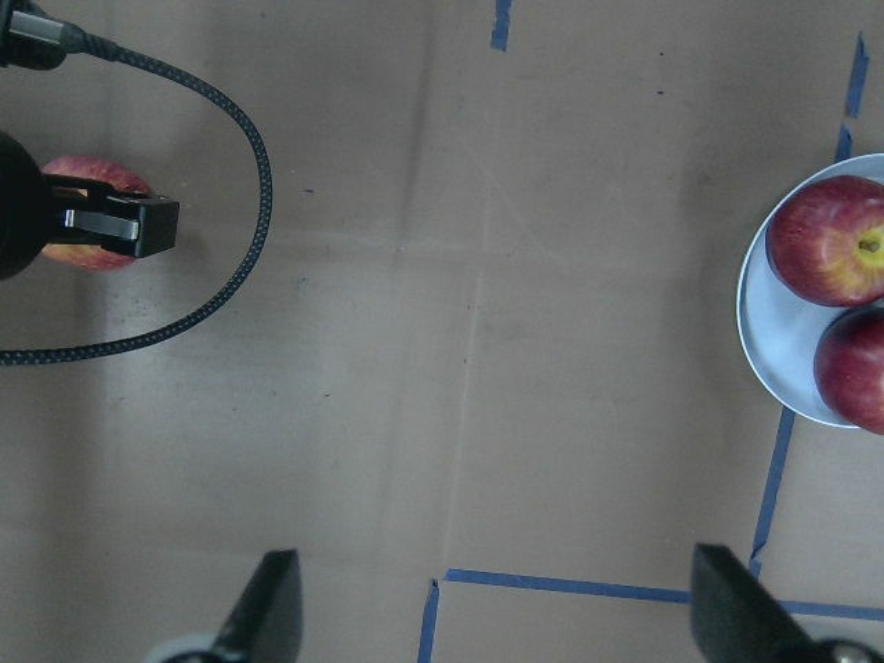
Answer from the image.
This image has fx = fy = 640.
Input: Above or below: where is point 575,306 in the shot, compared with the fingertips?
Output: Point 575,306 appears above the fingertips in the shot.
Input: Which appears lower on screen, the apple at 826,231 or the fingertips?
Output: In the image, the fingertips appear lower than the apple at 826,231.
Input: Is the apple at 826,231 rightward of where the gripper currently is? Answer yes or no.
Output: Yes.
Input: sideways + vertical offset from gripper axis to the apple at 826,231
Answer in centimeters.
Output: It's 20.8 centimetres to the right and 9.2 centimetres up.
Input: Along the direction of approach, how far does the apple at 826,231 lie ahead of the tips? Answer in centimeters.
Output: About 22.2 centimetres along the axis.
